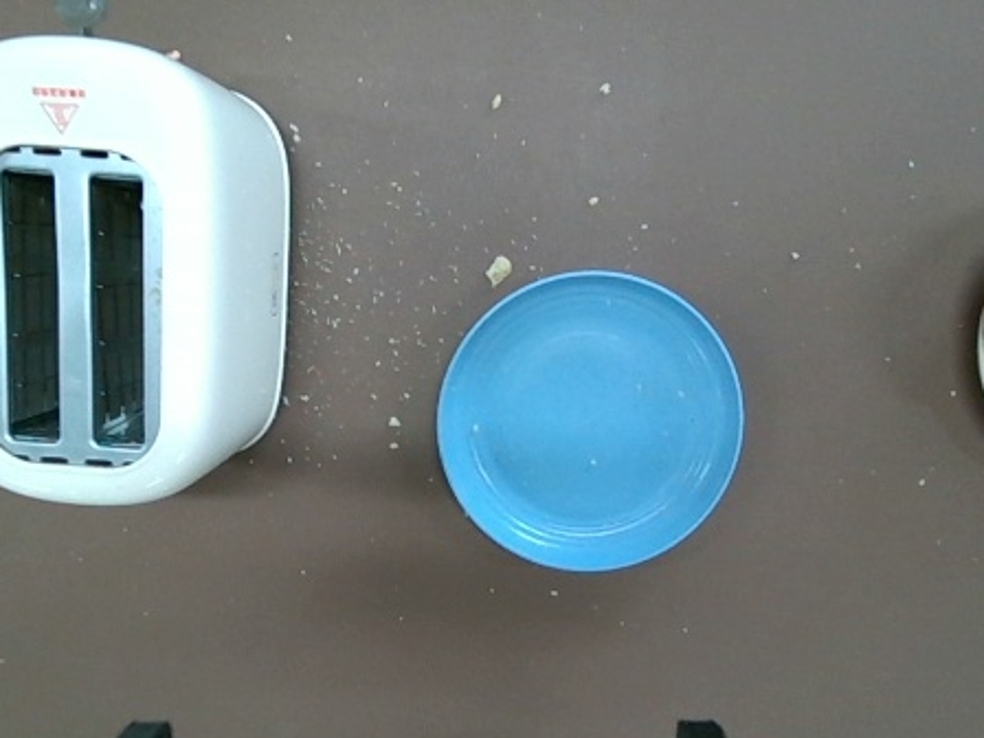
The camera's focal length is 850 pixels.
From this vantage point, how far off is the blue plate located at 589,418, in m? 0.568 m from the camera.
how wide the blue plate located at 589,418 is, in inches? 7.7 in, roughly.
